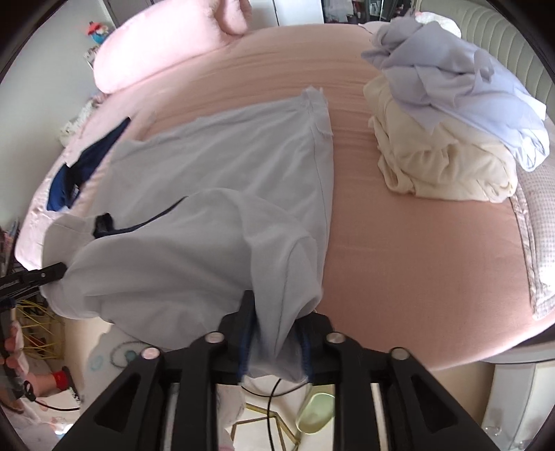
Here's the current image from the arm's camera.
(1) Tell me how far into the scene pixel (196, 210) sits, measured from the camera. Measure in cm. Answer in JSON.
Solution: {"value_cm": 15.4}
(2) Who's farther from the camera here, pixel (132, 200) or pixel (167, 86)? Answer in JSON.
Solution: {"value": "pixel (167, 86)"}
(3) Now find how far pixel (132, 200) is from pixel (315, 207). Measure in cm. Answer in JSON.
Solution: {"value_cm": 22.4}
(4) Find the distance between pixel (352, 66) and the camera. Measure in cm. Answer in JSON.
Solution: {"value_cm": 31.0}
